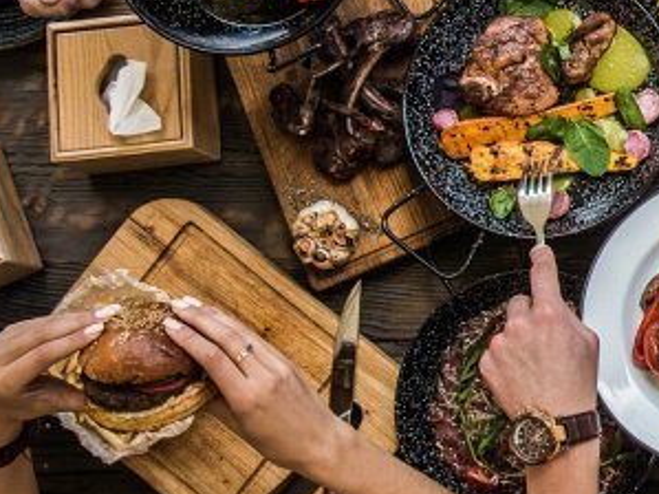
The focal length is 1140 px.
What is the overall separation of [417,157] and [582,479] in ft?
2.46

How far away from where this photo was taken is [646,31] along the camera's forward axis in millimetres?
2300

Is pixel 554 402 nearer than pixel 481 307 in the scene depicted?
Yes

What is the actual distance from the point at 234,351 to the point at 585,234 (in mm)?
822

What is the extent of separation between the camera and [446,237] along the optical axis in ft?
8.18

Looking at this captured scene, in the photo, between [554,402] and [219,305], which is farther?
[219,305]

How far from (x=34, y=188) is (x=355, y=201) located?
2.43 feet

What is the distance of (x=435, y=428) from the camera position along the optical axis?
2401 millimetres

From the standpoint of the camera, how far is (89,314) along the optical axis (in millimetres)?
2204

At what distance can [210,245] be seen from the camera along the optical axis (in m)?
2.57

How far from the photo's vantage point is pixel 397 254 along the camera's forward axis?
2488 mm

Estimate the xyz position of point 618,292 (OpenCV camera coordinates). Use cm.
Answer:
(59, 9, 227)

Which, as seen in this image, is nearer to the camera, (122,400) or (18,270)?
(122,400)

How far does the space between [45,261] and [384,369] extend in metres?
0.82

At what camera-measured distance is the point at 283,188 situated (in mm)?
2569

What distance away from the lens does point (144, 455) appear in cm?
253

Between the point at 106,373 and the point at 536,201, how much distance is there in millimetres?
867

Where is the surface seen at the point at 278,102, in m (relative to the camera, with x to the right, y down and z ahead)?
(-0.10, -0.31, 2.54)

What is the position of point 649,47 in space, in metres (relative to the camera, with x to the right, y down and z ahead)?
(0.66, -0.42, 2.31)

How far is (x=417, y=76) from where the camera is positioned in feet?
7.95

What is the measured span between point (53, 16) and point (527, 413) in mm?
1277
